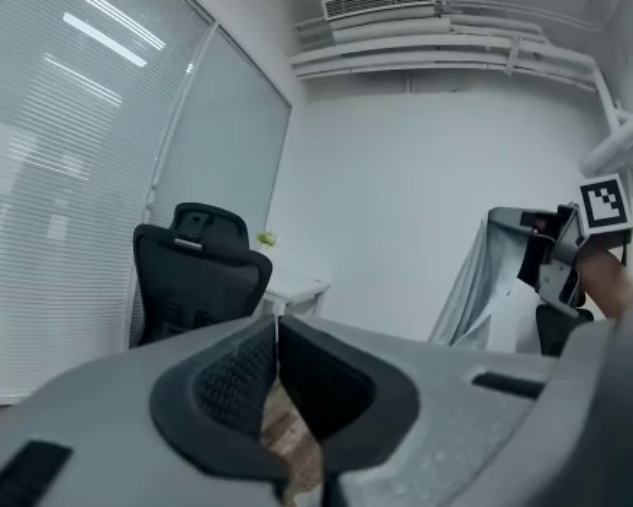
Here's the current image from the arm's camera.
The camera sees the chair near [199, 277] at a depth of 0.69 m.
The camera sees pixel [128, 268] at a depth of 0.89 m.
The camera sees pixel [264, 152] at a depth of 1.68 m.
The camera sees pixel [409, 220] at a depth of 1.79 m.
